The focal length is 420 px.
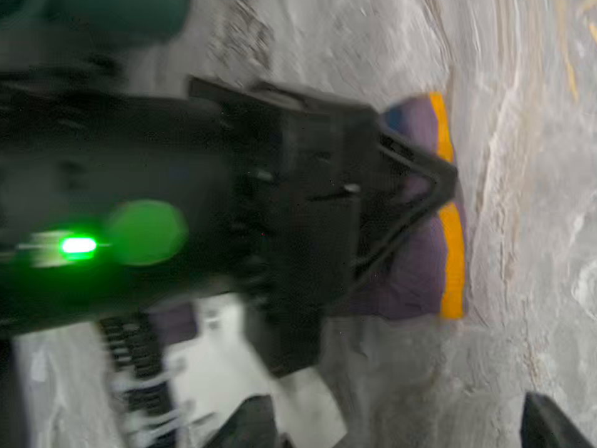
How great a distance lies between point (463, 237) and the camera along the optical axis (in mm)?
194

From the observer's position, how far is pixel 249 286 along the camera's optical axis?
4.82 inches

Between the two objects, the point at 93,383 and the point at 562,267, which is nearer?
the point at 562,267

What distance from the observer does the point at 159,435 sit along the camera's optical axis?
0.160 metres

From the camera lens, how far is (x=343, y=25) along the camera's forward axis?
0.693ft

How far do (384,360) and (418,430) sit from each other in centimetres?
3.9

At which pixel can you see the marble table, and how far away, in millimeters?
(589, 255), 162 millimeters

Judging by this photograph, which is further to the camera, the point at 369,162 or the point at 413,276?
the point at 413,276

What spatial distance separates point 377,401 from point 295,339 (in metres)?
0.150

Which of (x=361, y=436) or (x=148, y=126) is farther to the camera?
(x=361, y=436)

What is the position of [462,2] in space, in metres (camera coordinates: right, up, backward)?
(0.075, 0.095, -0.174)

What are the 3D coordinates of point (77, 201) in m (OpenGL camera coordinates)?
(-0.045, 0.005, -0.104)

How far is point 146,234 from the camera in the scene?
0.110 m

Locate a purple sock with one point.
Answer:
(411,267)

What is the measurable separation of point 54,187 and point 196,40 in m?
0.195

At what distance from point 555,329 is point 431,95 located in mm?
118

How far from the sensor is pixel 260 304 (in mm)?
117

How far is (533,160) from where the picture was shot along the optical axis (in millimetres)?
169

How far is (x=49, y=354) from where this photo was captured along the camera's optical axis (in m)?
0.420
